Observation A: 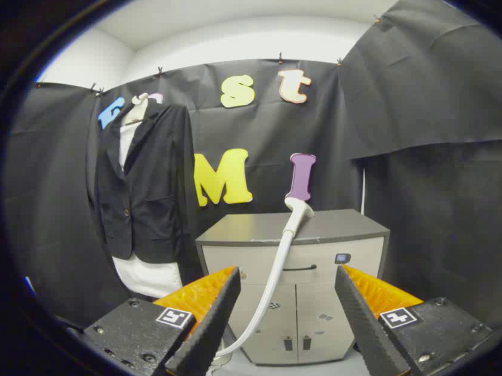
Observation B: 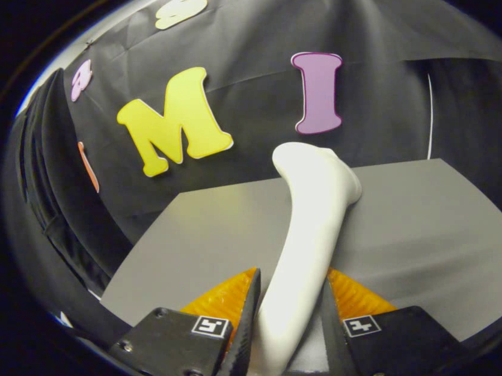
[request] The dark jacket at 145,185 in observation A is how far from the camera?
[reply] Around 58.6 centimeters.
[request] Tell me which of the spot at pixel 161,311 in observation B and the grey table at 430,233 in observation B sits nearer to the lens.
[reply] The spot at pixel 161,311 in observation B.
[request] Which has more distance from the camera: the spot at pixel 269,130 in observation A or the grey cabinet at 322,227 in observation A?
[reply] The spot at pixel 269,130 in observation A.
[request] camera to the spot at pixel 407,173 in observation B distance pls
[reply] Around 19.0 centimeters.
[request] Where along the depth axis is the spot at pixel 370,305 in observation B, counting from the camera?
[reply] Around 7.1 centimeters.
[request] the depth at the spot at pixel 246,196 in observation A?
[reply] Around 101.8 centimeters.
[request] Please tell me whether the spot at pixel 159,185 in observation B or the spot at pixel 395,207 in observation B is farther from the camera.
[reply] The spot at pixel 159,185 in observation B.
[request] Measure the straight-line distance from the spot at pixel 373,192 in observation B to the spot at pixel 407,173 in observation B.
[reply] Around 6.9 centimeters.
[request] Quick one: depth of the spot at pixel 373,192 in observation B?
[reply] Around 18.5 centimeters.
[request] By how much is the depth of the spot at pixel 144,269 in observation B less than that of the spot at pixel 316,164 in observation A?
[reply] 78.3 centimeters.
